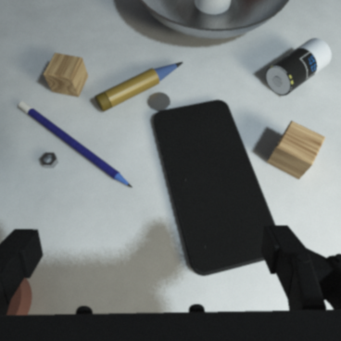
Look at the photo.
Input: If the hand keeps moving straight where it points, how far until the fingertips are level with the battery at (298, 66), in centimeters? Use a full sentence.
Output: The approach-axis offset between the TCP and the battery at (298, 66) is 18.7 cm.
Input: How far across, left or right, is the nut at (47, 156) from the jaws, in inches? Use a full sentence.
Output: The side-to-side move that centers the gripper on the nut at (47, 156) is 4.1 in to the left.
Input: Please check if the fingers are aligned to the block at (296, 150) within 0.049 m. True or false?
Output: False
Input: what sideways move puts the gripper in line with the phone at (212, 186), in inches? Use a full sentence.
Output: The off-center distance of the phone at (212, 186) from the gripper centerline is 1.8 in to the right.
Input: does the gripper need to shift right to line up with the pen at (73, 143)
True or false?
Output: False
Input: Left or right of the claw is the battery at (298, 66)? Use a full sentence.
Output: Measured against the claw, the battery at (298, 66) lies right.
